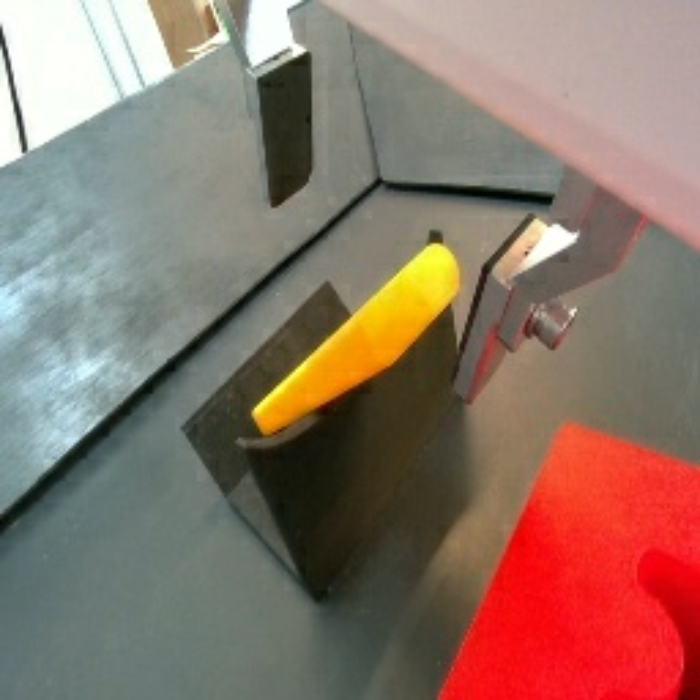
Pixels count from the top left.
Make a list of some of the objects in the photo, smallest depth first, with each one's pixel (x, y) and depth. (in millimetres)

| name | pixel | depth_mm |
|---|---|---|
| red block | [594, 594] | 110 |
| yellow plastic object | [381, 332] | 122 |
| black angled holder | [315, 490] | 176 |

